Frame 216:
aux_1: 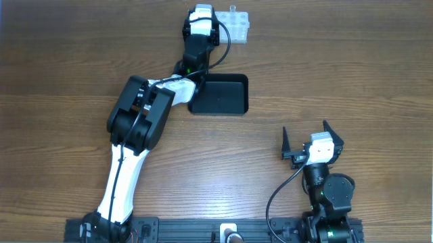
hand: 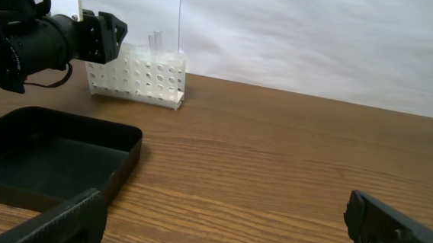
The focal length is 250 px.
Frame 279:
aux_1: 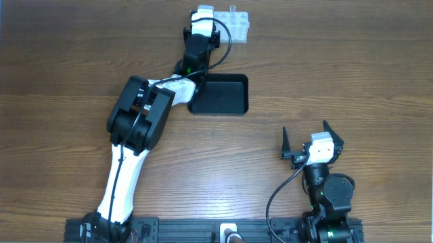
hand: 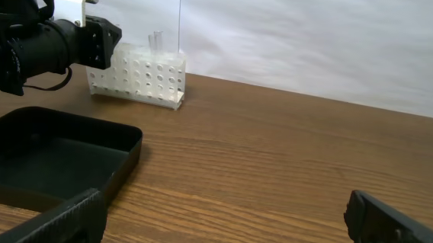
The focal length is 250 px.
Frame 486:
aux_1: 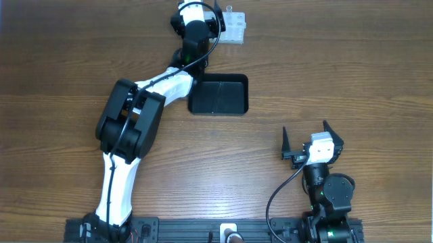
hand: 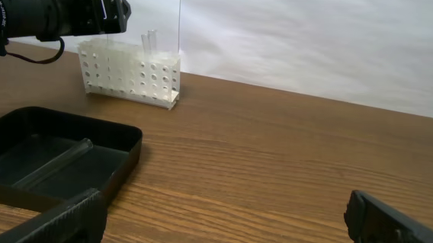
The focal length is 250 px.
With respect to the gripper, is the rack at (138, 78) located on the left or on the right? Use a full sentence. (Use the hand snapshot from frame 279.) The lateral correction needed for the rack at (138, 78) is to the left.
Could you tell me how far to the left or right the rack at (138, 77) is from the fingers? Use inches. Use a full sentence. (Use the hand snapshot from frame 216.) The lateral offset of the rack at (138, 77) from the gripper fingertips is 6.6 inches left.
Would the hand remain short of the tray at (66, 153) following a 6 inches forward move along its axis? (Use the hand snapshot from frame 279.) yes
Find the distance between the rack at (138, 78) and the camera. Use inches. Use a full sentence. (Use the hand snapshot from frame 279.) The z-distance from the camera to the rack at (138, 78) is 18.4 inches.
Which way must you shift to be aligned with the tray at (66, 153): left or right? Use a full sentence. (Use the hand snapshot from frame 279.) With the gripper as reference, the tray at (66, 153) sits to the left.
